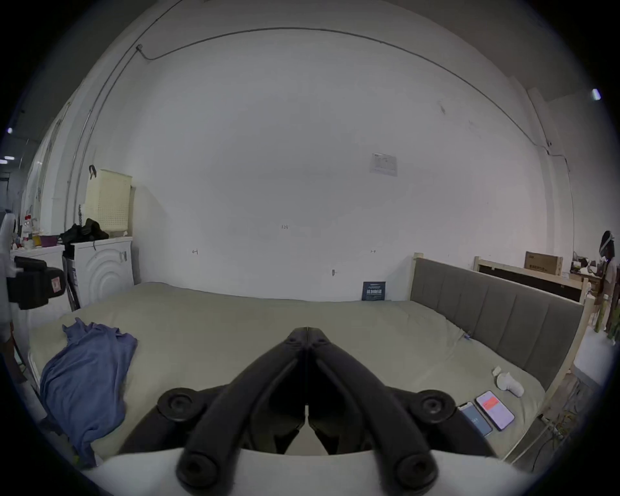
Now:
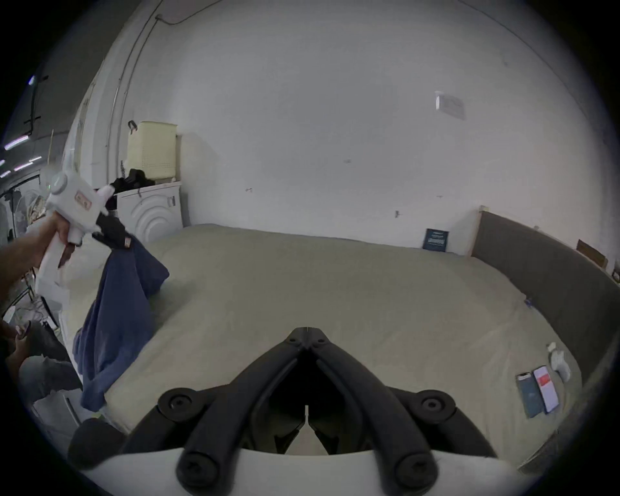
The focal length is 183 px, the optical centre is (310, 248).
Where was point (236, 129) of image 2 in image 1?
[185, 190]
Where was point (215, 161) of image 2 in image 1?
[164, 221]
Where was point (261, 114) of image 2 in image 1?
[208, 177]
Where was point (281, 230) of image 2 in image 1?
[226, 292]
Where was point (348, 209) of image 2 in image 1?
[287, 271]
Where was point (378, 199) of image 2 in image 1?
[314, 260]
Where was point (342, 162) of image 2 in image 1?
[280, 227]
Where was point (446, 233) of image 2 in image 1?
[383, 284]
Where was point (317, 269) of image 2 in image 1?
[256, 335]
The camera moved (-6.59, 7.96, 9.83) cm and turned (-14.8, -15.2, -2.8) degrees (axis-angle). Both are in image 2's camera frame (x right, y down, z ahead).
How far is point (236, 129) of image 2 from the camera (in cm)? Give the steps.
Match in image 1: (185, 190)
Lens distortion: too large to triangulate
Depth by eye ≈ 103.8 cm
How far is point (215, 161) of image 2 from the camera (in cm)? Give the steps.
Match in image 1: (164, 221)
Lens distortion: too large to triangulate
Depth by eye ≈ 114.9 cm
